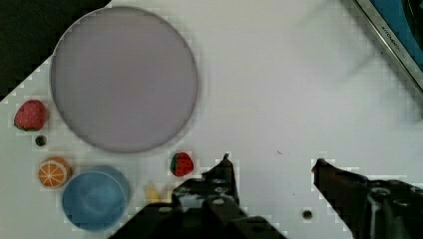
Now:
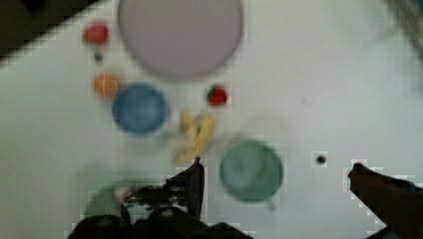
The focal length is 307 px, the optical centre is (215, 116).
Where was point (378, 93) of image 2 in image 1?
out of view
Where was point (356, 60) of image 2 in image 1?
out of view
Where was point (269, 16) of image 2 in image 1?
out of view
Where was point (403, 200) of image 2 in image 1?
on the gripper
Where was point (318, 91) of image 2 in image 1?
out of view
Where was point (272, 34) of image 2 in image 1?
out of view
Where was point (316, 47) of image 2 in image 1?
out of view
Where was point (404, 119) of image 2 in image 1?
out of view
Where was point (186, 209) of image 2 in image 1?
on the gripper
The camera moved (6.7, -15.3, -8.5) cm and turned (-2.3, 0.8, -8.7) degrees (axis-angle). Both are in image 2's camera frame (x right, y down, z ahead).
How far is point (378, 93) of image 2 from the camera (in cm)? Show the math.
In image 1: out of view, so can't triangulate
Depth: about 62.6 cm
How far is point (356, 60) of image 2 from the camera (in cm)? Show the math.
In image 1: out of view, so can't triangulate
Depth: about 62.8 cm
